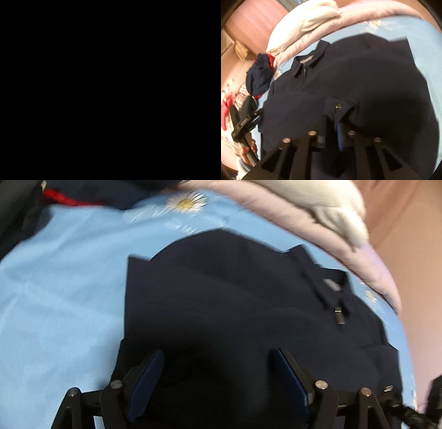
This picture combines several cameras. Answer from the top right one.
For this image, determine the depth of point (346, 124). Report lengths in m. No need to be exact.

0.10m.

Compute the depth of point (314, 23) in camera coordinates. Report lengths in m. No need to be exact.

0.25m.

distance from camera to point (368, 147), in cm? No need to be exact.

6cm.

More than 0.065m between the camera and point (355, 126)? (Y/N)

Y.

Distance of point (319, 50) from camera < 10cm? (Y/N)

N.

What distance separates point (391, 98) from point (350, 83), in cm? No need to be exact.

7cm.

